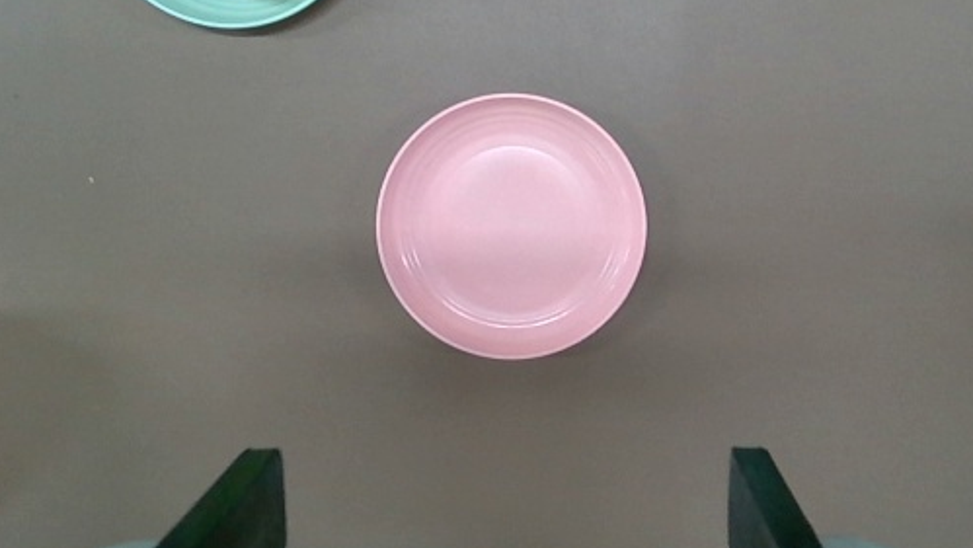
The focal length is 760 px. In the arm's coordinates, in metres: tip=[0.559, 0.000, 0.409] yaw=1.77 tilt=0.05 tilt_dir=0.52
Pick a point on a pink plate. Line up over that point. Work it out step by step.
Pink plate: at (513, 205)
Where the gripper would land: (533, 187)
Error right in the picture: about -0.016 m
Error up in the picture: about -0.013 m
Picture right, in the arm's axes = (cos(yaw), sin(yaw)) = (cos(1.77), sin(1.77)) = (-0.198, 0.980)
Picture up, in the arm's axes = (-sin(yaw), cos(yaw)) = (-0.980, -0.198)
Move = error right * picture right + error up * picture up = -0.016 * (-0.198, 0.980) + (-0.013) * (-0.980, -0.198) = (0.016, -0.013) m
Target = tip + move = (0.559, 0.000) + (0.016, -0.013) = (0.575, -0.013) m
Length of the move = sqrt(0.016^2 + (-0.013)^2) = 0.021 m
Lined up already (within 0.02 m)? 0.021 >= 0.02, so no
